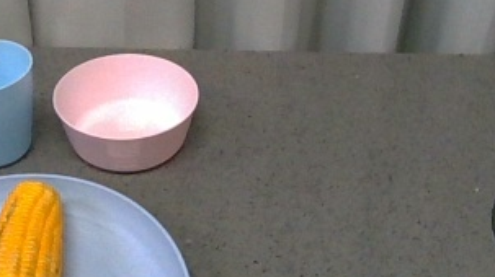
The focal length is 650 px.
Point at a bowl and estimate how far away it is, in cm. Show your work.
Location: (123, 105)
Opposite edges: (57, 113), (193, 113)
Size in pixels = 193 - 57 = 136 px
Physical size: about 11.3 cm
Distance from the camera = focal length * physical size / size in pixels = 650 * 11.3 / 136 = 54.0 cm
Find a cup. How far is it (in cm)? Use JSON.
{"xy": [0, 136], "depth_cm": 50.7}
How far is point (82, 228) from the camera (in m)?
0.454
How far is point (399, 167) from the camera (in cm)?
52.1
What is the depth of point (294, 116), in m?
0.583
